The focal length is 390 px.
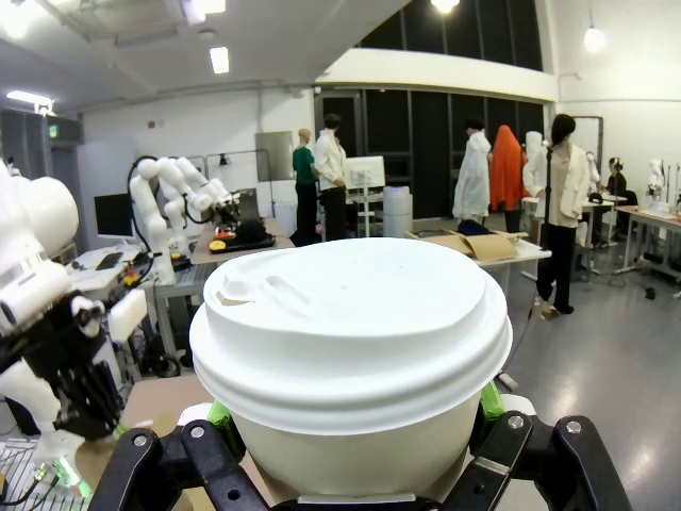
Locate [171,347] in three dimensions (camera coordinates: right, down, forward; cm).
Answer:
(-99.0, 48.2, 212.2)

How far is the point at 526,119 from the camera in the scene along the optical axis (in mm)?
6576

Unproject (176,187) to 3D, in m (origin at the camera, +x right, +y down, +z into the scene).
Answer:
(-1.005, -0.481, 2.223)

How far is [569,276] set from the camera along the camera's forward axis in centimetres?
295.7

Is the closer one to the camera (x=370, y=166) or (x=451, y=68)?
(x=370, y=166)

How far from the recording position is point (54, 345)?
28.8 cm

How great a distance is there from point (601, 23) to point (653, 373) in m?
5.44

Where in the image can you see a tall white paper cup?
[351,459]

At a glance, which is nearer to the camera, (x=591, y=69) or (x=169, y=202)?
(x=169, y=202)

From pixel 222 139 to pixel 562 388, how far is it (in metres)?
5.81

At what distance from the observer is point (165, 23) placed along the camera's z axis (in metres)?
2.41

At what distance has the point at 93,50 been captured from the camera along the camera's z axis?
102.90 inches

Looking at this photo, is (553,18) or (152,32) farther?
(553,18)

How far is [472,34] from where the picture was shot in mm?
5803

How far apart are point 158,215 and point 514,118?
676.5cm

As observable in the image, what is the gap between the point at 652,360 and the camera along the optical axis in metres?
2.16

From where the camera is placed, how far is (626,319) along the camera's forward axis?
9.194 ft

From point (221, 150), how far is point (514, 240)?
5235mm
